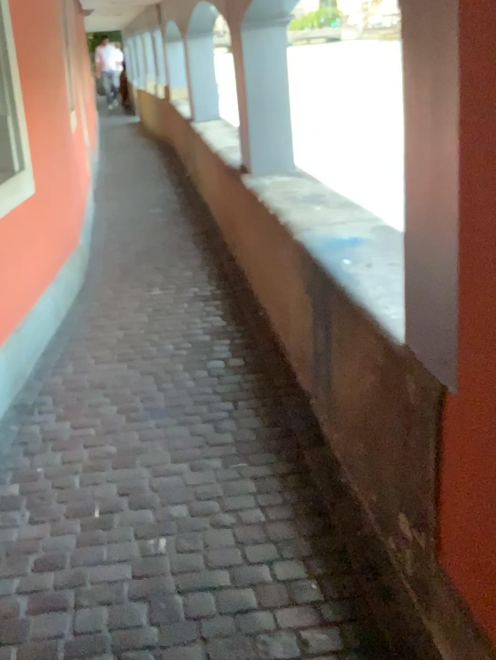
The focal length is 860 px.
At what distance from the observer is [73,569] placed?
8.00 ft

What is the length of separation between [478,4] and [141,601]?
5.42ft

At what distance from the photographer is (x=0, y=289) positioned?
3595 mm

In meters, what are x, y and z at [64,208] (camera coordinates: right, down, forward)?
(-1.05, -0.69, 4.87)

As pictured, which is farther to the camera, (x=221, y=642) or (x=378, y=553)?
(x=378, y=553)

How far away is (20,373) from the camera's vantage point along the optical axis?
3.75 meters

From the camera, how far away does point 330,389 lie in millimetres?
2935

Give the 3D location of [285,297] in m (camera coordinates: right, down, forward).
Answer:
(0.17, -0.15, 3.93)

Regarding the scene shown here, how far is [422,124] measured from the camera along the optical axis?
1.85 meters

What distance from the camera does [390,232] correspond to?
11.0 ft

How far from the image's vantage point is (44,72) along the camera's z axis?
14.5 feet

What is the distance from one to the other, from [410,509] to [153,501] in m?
0.89

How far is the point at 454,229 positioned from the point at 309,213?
2053mm

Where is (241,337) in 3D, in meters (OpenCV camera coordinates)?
(-0.03, 0.03, 4.16)

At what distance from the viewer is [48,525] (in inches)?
105

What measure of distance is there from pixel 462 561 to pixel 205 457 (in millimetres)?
1293

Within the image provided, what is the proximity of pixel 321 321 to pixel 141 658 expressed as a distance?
1289 mm

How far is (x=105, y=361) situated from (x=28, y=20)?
5.82 feet

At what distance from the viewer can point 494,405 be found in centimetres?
163
